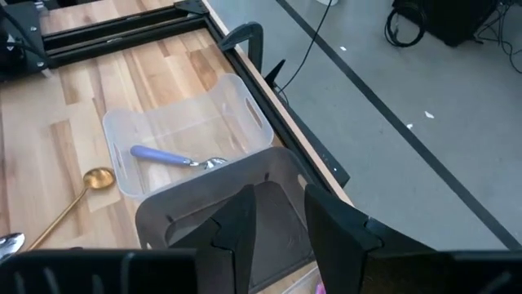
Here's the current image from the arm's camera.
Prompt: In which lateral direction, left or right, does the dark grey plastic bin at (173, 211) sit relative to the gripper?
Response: Pretty sure it's left.

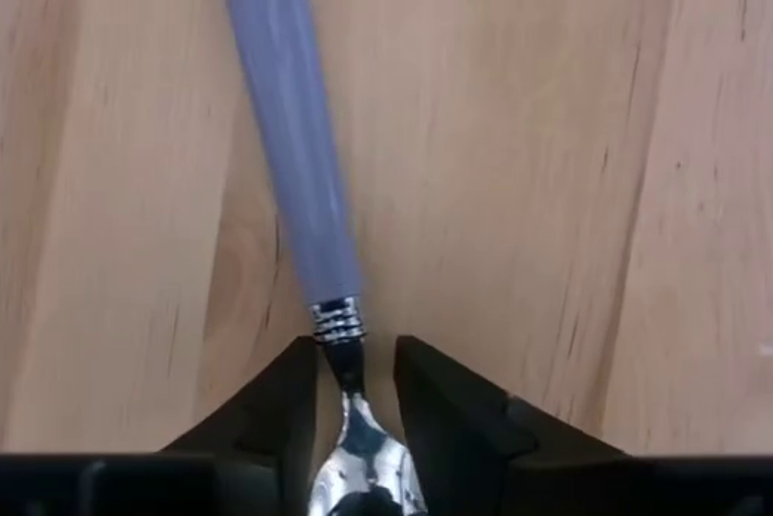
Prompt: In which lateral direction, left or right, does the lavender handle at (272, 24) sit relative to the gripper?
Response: Pretty sure it's left.

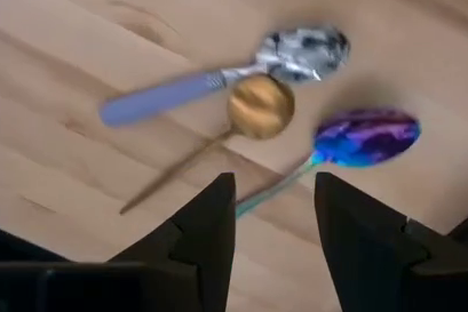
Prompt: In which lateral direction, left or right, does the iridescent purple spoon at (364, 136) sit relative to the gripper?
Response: Pretty sure it's right.

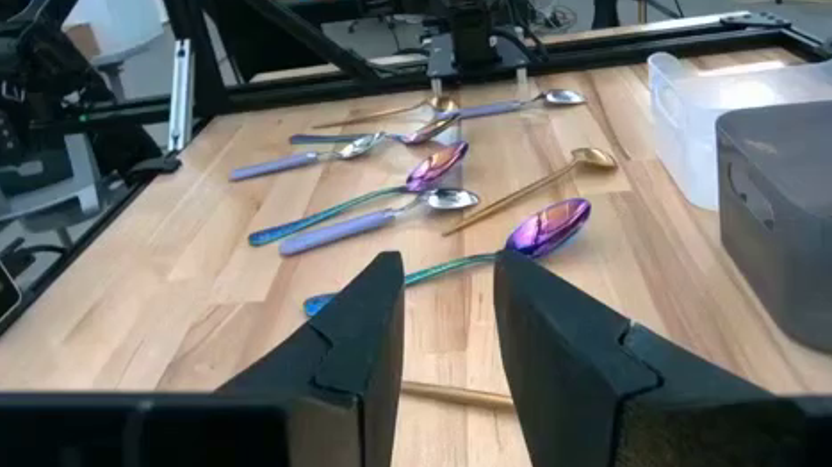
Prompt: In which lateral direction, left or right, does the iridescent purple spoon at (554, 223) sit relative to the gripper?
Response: Pretty sure it's right.

